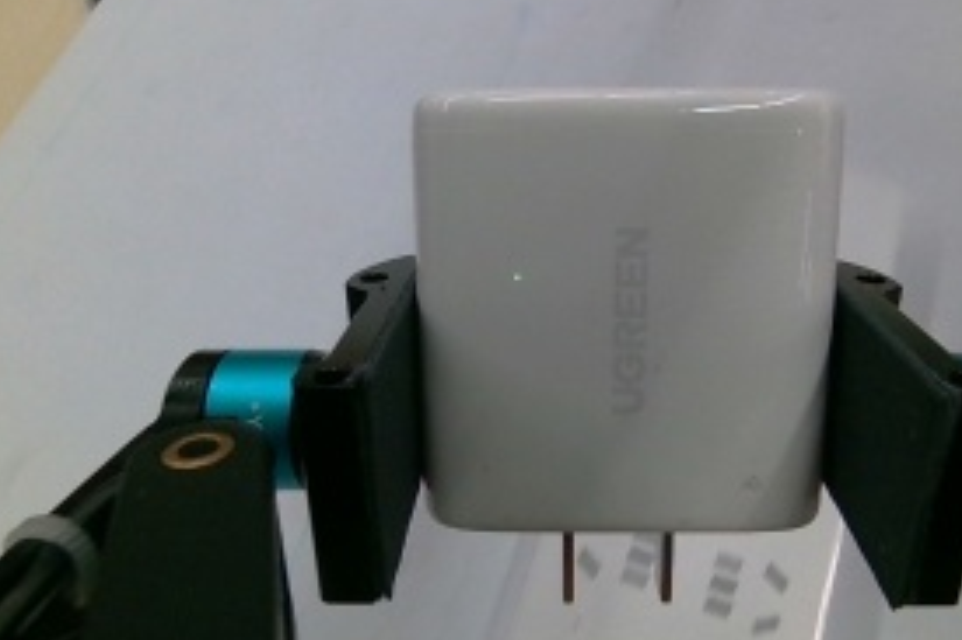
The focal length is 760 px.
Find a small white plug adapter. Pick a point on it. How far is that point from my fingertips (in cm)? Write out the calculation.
Where the fingertips would meet: at (611, 358), depth ≈ 11.4 cm
Small white plug adapter: at (631, 211), depth ≈ 8.5 cm
Forward = object depth - fingertip depth = 8.5 - 11.4 = -2.9 cm
Right of the fingertips ≈ 0.0 cm
Down from the fingertips ≈ -1.8 cm
Distance = sqrt(forward^2 + right^2 + down^2) = sqrt((-2.9)^2 + 0.0^2 + (-1.8)^2) = 3.4 cm
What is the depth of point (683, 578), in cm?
22.0
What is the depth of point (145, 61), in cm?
34.6
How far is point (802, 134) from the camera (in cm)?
8.4
